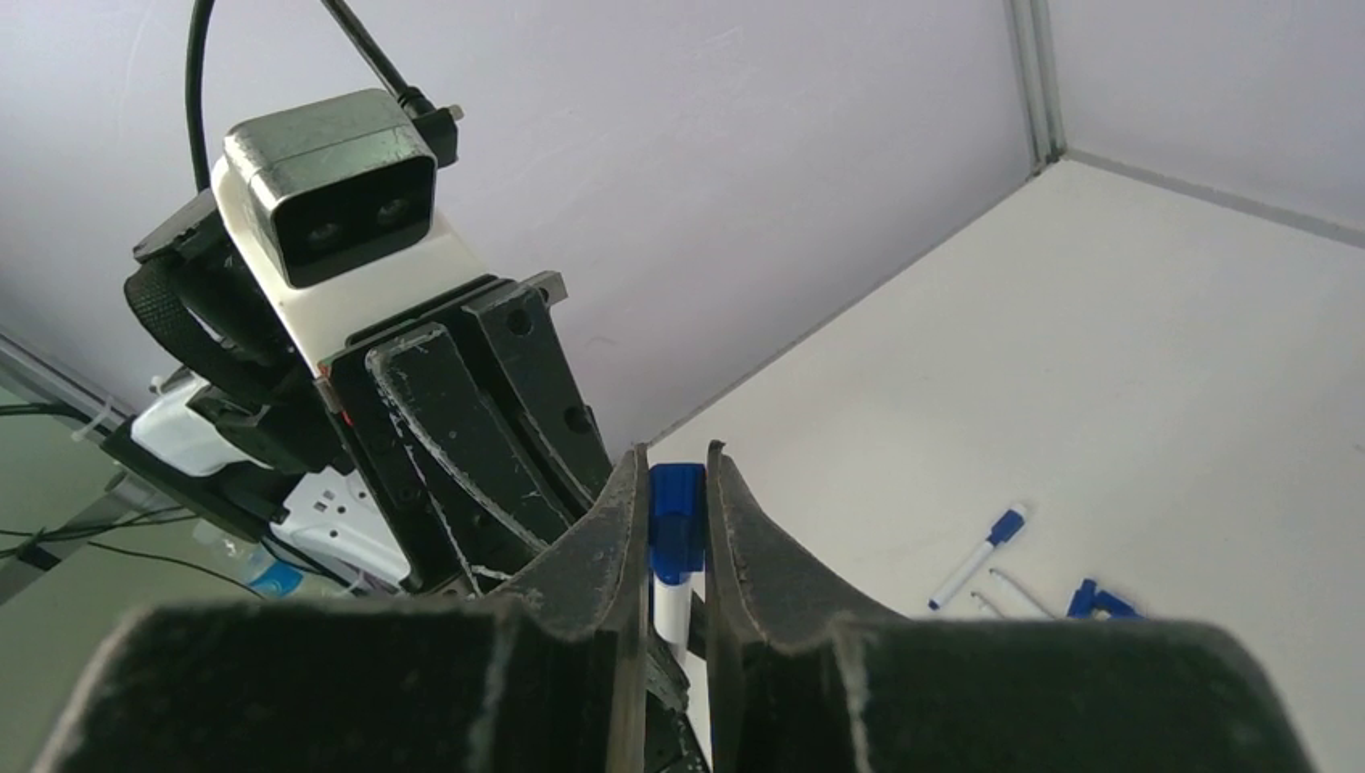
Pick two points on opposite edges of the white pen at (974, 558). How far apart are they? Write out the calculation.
Physical size ≈ 10.9 cm
Opposite edges: (929, 605), (1021, 511)
Size in pixels = √((1021 − 929)² + (605 − 511)²) = 132 px
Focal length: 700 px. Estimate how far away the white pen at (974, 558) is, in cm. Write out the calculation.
Depth = focal length × physical size ÷ size in pixels = 700 × 10.9 ÷ 132 = 57.8 cm
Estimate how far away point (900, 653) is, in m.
0.033
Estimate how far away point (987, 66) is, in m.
0.815
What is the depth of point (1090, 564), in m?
0.518
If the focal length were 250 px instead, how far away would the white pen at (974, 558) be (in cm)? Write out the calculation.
Depth = focal length × physical size ÷ size in pixels = 250 × 10.9 ÷ 132 = 20.6 cm
